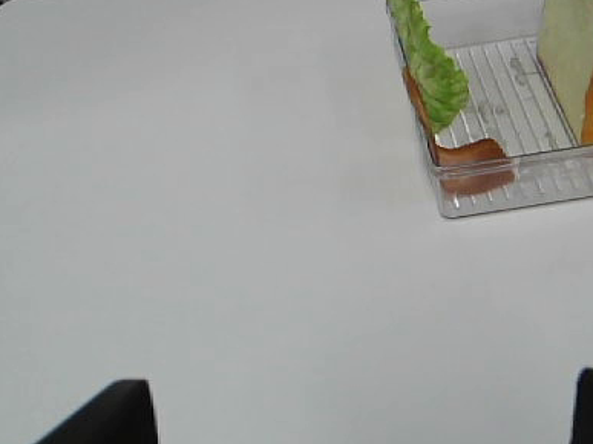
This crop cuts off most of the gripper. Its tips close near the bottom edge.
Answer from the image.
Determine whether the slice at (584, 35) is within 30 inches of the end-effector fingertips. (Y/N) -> Y
